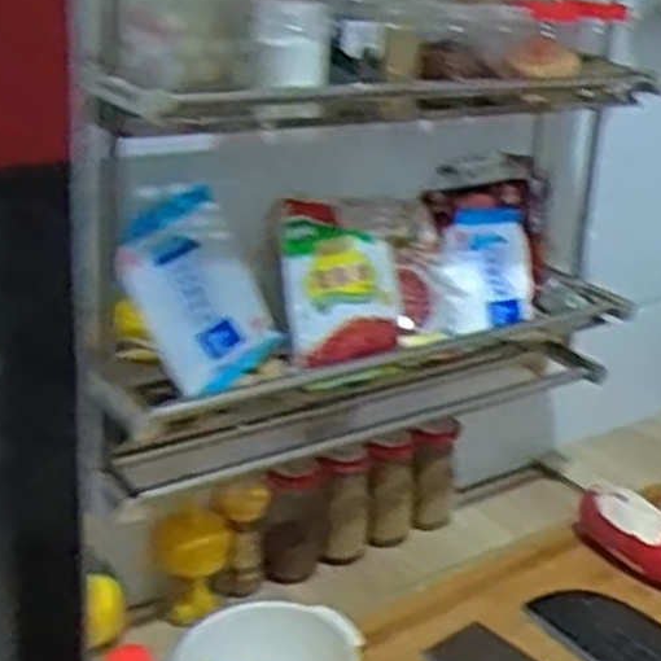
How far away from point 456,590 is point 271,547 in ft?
0.620

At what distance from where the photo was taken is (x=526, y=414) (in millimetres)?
1206

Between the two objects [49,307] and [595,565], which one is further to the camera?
[595,565]

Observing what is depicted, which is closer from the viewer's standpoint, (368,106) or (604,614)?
(368,106)

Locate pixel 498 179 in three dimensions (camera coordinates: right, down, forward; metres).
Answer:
(0.178, -0.160, 1.055)

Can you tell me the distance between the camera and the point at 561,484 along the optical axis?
4.120 ft

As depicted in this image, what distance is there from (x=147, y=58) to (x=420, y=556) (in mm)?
620

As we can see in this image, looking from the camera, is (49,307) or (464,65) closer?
(49,307)

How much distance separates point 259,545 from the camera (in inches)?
40.98

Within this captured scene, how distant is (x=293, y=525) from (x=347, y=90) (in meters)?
0.455

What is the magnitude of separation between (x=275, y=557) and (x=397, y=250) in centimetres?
33.7

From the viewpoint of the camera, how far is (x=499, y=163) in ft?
3.433

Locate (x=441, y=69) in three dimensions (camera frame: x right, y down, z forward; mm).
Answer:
(101, -241, 911)

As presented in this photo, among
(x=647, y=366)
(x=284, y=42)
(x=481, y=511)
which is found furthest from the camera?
(x=647, y=366)

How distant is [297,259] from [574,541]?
464mm

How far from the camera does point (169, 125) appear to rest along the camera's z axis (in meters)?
0.755

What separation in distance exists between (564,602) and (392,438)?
234 millimetres

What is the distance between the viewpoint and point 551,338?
3.777 ft

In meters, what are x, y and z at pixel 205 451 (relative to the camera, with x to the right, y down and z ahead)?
(-0.107, 0.103, 0.908)

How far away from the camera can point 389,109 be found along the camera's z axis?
0.883 metres

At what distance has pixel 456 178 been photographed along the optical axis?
3.436ft

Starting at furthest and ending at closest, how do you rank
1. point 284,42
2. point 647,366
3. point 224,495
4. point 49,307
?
point 647,366 > point 224,495 > point 284,42 > point 49,307

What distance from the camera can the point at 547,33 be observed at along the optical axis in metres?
0.930
